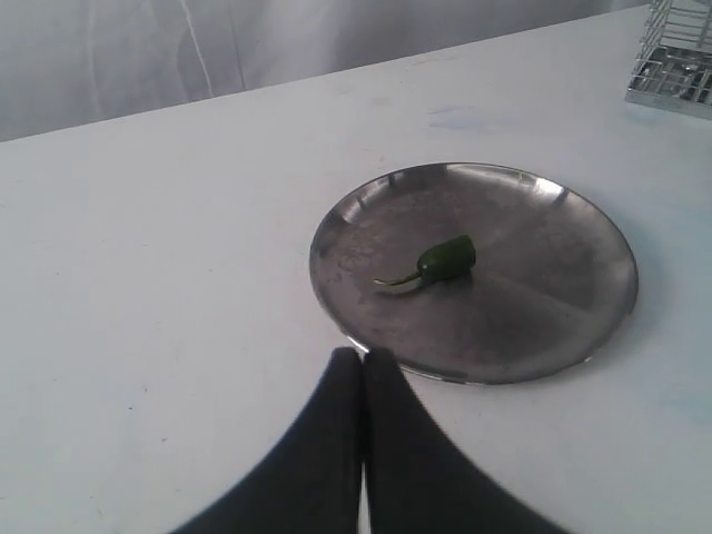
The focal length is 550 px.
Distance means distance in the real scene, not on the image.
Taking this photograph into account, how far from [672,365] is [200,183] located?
0.462m

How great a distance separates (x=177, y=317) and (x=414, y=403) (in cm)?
37.6

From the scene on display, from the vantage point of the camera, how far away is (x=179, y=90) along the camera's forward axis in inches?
31.04

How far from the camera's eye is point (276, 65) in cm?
81.2

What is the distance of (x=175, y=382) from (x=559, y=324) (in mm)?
277

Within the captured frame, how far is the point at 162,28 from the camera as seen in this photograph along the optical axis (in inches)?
28.90

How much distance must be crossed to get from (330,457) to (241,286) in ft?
1.286

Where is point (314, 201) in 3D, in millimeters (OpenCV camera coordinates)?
(-40, -40, 548)

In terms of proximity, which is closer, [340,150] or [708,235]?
[708,235]

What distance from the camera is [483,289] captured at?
43.4 centimetres

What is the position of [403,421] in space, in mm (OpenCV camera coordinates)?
(8, 28, 85)

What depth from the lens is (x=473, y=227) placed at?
0.496m

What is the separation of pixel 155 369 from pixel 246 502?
35.9cm

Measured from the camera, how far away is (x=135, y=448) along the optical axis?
346 millimetres

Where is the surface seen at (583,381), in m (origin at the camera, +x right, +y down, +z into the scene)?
(0.151, 0.091, 0.363)

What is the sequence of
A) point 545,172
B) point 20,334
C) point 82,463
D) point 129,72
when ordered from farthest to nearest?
point 129,72, point 545,172, point 20,334, point 82,463

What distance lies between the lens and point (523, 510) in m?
0.063

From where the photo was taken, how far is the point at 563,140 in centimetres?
61.0

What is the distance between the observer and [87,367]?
0.400 meters

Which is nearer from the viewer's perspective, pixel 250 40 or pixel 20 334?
pixel 20 334

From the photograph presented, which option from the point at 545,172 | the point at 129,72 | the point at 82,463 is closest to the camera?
the point at 82,463

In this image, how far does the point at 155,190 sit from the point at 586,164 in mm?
453

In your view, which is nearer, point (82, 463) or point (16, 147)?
point (82, 463)
